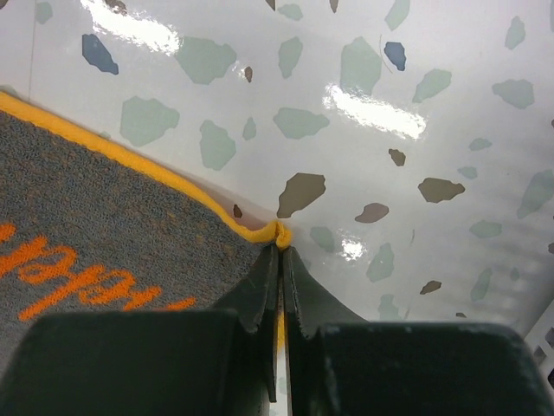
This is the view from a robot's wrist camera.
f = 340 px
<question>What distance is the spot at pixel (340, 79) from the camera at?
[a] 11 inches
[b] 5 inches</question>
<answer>b</answer>
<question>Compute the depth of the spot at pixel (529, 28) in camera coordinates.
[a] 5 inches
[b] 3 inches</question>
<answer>a</answer>
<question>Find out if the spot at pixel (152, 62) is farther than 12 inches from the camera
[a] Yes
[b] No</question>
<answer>b</answer>
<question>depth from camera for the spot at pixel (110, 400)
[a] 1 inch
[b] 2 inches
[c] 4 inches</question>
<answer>a</answer>
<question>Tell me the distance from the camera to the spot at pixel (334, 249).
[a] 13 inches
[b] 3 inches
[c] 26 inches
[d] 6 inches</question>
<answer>d</answer>
